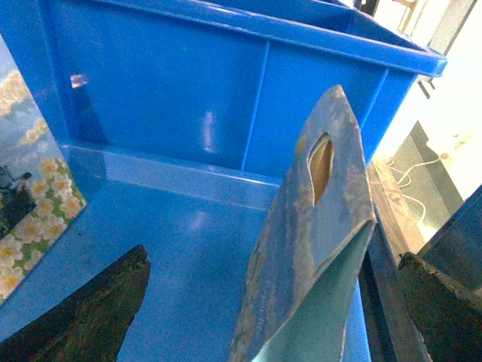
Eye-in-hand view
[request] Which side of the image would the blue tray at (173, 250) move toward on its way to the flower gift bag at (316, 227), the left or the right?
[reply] Right.
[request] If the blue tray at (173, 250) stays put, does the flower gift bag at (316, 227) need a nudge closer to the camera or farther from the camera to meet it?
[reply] Farther.
